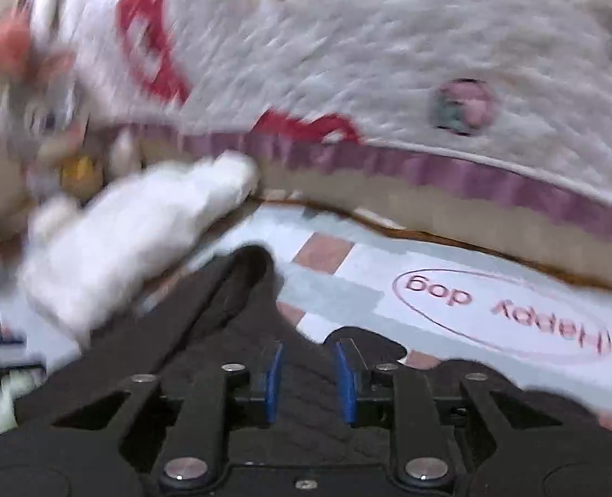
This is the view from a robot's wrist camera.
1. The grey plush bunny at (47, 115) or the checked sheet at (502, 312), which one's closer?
checked sheet
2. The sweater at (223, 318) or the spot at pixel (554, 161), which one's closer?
spot at pixel (554, 161)
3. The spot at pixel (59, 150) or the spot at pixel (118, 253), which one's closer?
spot at pixel (118, 253)
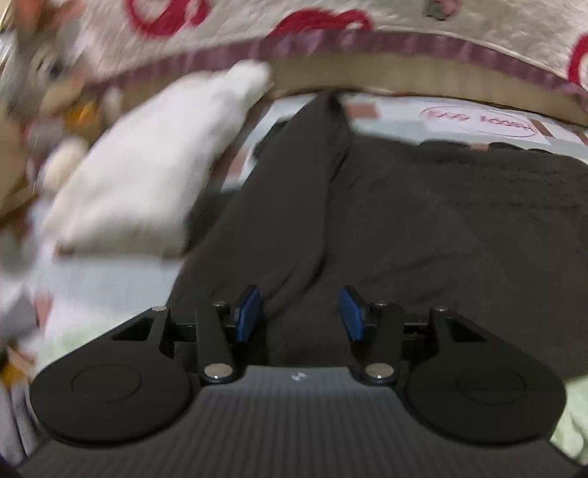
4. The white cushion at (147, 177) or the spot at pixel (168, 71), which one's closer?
white cushion at (147, 177)
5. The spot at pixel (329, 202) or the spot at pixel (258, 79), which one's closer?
spot at pixel (329, 202)
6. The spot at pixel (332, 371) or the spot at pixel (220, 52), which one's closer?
spot at pixel (332, 371)
